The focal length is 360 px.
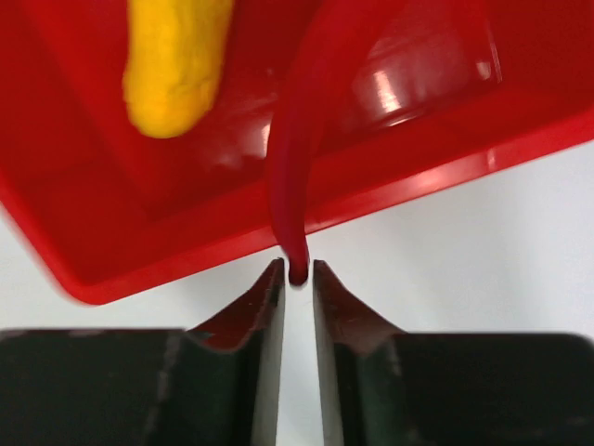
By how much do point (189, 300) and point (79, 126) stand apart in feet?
0.52

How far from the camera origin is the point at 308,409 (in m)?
0.35

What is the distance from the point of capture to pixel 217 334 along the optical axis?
7.5 centimetres

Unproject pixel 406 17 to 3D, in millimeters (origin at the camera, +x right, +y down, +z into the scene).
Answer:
(66, -126, 223)

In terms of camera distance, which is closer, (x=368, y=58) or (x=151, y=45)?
(x=151, y=45)

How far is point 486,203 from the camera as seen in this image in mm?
267

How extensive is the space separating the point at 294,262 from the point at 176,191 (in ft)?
0.52

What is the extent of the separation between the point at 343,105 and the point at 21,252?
29.4cm

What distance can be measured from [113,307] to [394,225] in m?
0.25

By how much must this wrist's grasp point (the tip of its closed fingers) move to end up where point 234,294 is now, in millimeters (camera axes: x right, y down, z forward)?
(-54, 44, 158)

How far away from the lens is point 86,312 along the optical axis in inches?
12.82

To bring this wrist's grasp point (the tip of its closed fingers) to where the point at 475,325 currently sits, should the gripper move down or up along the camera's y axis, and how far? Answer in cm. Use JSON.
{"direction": "down", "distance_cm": 7.1}

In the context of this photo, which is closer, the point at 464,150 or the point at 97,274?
the point at 464,150

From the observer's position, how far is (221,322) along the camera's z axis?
0.275 ft

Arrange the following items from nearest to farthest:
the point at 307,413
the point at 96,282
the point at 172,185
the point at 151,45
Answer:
the point at 151,45 < the point at 96,282 < the point at 172,185 < the point at 307,413

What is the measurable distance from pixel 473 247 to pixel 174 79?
0.24 meters

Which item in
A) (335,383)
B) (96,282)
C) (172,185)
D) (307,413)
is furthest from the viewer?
(307,413)

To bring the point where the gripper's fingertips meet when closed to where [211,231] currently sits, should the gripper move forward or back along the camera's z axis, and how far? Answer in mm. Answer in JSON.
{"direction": "forward", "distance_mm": 66}

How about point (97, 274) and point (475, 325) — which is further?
point (475, 325)

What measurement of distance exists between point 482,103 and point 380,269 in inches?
5.51

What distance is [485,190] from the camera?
0.866 feet

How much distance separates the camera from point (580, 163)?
0.25 m

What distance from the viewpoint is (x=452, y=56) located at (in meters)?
0.23

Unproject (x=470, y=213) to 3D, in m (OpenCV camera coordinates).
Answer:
(0.128, -0.007, 0.271)

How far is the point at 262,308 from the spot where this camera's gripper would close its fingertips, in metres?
0.06

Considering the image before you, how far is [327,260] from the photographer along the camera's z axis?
29.1 centimetres

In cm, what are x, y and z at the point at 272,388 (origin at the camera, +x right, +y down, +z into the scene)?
(-0.6, 3.9, 8.5)
